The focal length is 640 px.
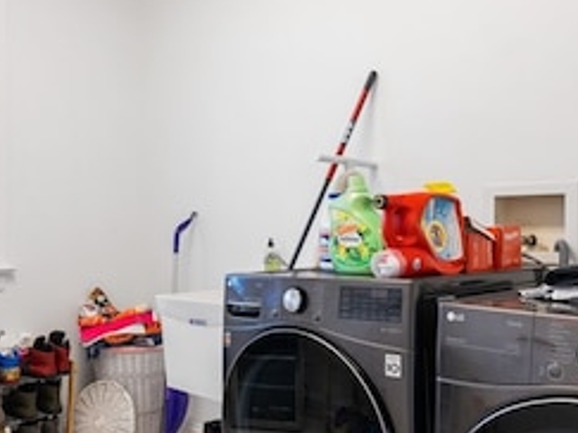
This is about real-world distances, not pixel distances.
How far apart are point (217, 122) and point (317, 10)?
2.42 ft

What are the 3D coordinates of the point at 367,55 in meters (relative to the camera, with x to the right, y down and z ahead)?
(0.27, -0.61, 2.58)

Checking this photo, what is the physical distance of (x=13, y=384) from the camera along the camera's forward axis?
271 centimetres

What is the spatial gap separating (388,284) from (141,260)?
2.27 metres

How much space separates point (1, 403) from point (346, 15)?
2.24 metres

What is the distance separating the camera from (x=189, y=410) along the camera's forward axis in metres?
3.19

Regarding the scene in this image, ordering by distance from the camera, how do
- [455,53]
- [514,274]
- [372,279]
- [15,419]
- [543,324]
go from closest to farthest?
[543,324] < [372,279] < [514,274] < [455,53] < [15,419]

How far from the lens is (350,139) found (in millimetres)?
2616

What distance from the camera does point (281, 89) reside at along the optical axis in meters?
2.88

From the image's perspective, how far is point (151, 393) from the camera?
315cm

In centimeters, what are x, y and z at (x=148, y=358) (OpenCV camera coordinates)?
(-72, 72, 313)

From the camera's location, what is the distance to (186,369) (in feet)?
7.84

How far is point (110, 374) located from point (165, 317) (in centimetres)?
81

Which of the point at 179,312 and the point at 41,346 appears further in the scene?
the point at 41,346

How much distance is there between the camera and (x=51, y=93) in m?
3.21

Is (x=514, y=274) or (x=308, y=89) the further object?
(x=308, y=89)

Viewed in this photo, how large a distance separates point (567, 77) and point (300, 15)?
1.14 meters

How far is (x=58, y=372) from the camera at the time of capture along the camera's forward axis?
283 centimetres

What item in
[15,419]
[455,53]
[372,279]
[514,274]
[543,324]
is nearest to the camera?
[543,324]

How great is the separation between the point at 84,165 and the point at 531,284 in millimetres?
2325

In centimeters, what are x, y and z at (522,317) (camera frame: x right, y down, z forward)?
(42, 19, 127)

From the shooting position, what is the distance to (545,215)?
2.16 m

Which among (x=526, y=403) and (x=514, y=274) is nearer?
(x=526, y=403)
